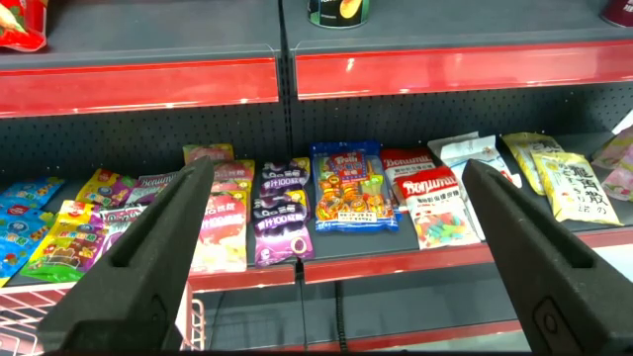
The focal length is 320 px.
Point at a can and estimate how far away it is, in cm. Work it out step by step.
Position in the image: (337, 18)
Opposite edges: (309, 14), (367, 14)
Size in pixels = 367 - 309 = 58 px
Physical size ≈ 6.1 cm
Depth = focal length * physical size / size in pixels = 320 * 6.1 / 58 = 33.7 cm
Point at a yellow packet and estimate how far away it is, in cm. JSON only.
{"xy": [577, 197], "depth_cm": 68.7}
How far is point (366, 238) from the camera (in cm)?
63.2
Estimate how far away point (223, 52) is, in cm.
29.0
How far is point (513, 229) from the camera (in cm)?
9.5
